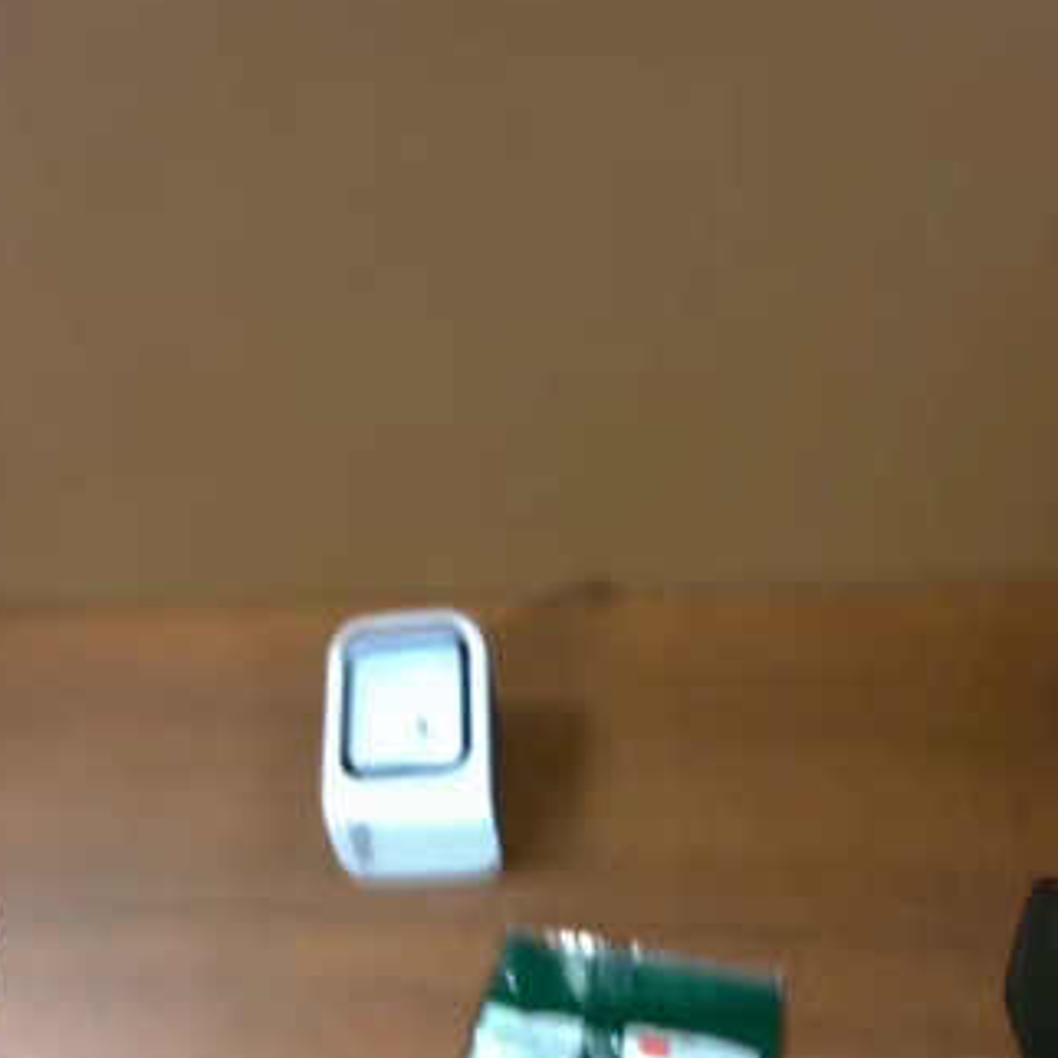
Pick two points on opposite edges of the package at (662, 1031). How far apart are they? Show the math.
Physical size ≈ 14.3 cm
Edge pixels: (478, 1031), (780, 1031)
Apparent size = 780 - 478 = 302 px
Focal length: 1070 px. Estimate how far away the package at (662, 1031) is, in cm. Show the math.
Depth = focal length · physical size / apparent size = 1070 · 14.3 / 302 = 50.7 cm
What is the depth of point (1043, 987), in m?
0.090
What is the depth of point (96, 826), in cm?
65.0
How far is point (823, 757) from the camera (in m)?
0.597
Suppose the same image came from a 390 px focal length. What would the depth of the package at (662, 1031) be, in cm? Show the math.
Depth = focal length · physical size / apparent size = 390 · 14.3 / 302 = 18.5 cm
